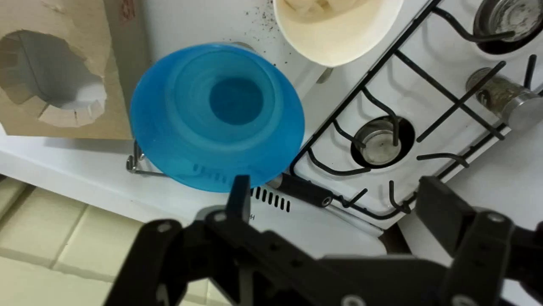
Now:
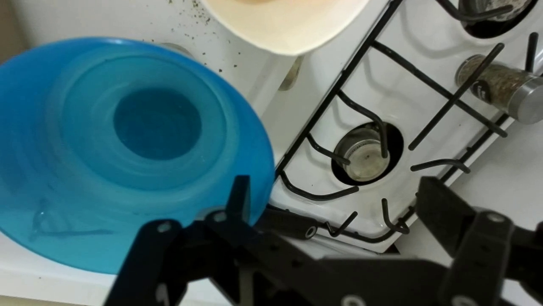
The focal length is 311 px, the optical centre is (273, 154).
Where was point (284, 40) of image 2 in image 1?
[327, 55]
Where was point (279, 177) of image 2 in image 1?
[306, 152]
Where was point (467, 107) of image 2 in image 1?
[470, 111]
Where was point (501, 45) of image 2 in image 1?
[503, 62]
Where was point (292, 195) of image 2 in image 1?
[314, 169]
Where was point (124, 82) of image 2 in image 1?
[222, 72]
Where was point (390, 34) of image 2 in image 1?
[411, 45]
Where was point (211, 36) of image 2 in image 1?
[271, 39]
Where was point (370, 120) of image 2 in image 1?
[386, 114]
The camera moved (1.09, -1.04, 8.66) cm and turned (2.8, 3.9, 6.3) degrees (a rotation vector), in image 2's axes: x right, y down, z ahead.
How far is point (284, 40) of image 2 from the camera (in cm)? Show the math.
Match in image 1: (327, 55)
Lens distortion: small
Without the rotation = (327, 55) rotated by (-2.8, -3.9, -6.3) degrees = (295, 68)
Disparity in y = 68 - 40 = 28 px
Pixels from centre = 68 - 154 = -86 px
Depth = (focal length * move down - pixels from centre * move ahead) / disparity = (311 * (-1.04) - (-86) * 8.66) / 28 = (-323.44 - (-744.76)) / 28 = 421.32 / 28 = 15.0 cm
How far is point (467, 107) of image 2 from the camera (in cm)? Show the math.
Match in image 1: (470, 111)
Lens distortion: small
Without the rotation = (470, 111) rotated by (-2.8, -3.9, -6.3) degrees = (436, 109)
Disparity in x = 436 - 467 = -31 px
Pixels from centre = 436 - 273 = 163 px
Depth = (focal length * move right - pixels from centre * move ahead) / disparity = (311 * 1.09 - 163 * 8.66) / (-31) = (338.99 - 1411.58) / (-31) = -1072.59 / (-31) = 34.6 cm
